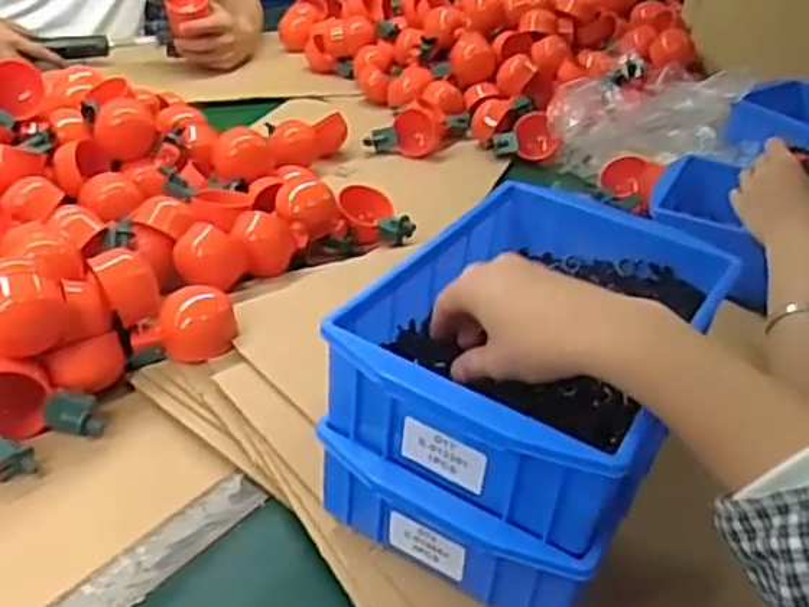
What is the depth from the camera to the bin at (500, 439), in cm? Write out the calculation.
Edges: (324, 317), (644, 477)
Physical span across the line of sight ≈ 22.5 cm
Apparent span = sqrt((644 - 324)^2 + (477 - 317)^2) = 358 px
Focal length ≈ 810 px
Depth = focal length * physical span / apparent span = 810 * 22.5 / 358 = 50.9 cm
